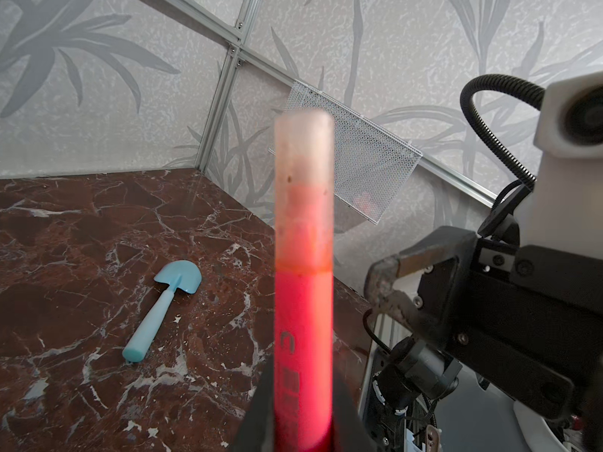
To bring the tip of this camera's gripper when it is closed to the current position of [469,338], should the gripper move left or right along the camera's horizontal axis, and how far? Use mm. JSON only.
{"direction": "right", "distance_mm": 93}

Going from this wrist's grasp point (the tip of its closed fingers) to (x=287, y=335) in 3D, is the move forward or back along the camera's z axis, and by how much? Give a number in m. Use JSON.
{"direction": "back", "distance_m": 0.036}

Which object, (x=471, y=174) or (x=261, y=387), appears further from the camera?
(x=471, y=174)

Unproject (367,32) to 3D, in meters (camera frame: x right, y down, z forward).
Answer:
(0.163, -0.451, 0.627)

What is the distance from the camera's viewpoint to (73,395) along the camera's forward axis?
27.6 cm

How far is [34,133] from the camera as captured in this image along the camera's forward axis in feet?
1.593

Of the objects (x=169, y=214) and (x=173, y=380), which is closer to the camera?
(x=173, y=380)

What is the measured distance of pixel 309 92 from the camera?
648 mm

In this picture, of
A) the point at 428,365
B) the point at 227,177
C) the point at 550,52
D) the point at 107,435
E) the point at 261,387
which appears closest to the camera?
the point at 261,387

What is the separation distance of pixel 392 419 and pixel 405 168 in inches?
18.95

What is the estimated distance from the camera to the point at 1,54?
1.318 ft

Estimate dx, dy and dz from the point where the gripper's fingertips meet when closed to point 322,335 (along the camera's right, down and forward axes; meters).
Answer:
(0.005, -0.027, -0.035)

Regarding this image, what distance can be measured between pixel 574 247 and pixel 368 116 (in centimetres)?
62.4

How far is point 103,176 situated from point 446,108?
32.07 inches

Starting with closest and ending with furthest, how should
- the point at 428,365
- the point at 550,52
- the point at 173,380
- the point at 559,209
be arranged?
the point at 559,209, the point at 173,380, the point at 428,365, the point at 550,52

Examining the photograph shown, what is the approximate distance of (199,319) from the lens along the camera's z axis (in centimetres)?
41.8

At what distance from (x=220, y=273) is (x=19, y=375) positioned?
0.291m

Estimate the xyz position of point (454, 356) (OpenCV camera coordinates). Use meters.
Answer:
(0.088, 0.070, 0.145)

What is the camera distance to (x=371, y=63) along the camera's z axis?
0.640 meters

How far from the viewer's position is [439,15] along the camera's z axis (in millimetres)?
568

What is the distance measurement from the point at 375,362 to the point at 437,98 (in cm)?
58.3

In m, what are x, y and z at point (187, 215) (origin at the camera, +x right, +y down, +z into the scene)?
(-0.278, -0.025, 0.622)

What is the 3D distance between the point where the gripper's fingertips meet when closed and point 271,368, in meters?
0.016

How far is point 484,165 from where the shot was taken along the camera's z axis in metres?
0.605

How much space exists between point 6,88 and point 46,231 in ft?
0.780

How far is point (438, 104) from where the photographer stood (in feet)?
1.997
